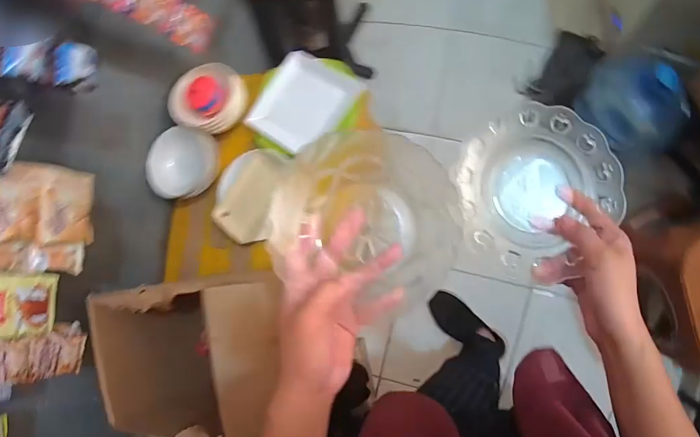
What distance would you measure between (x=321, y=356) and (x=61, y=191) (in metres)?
0.506

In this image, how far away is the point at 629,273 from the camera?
273 millimetres

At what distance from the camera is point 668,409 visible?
22.7 cm

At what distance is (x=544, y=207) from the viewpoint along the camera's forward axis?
0.337m

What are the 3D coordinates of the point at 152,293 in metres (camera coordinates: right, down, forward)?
(-0.293, 0.101, 0.553)

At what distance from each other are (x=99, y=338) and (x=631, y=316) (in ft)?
2.431

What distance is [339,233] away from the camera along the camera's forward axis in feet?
1.113

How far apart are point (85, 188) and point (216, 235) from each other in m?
0.401

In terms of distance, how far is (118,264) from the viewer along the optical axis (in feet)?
2.962

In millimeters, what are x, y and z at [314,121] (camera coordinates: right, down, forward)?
(-77, -209, 868)

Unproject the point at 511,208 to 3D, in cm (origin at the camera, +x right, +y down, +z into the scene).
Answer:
(13.8, -1.2, 33.5)

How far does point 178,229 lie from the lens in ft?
3.333

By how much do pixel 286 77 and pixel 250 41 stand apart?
0.375 metres

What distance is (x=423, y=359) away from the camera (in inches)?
47.50

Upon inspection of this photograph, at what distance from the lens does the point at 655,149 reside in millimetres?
925

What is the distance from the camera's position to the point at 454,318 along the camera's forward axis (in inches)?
47.48
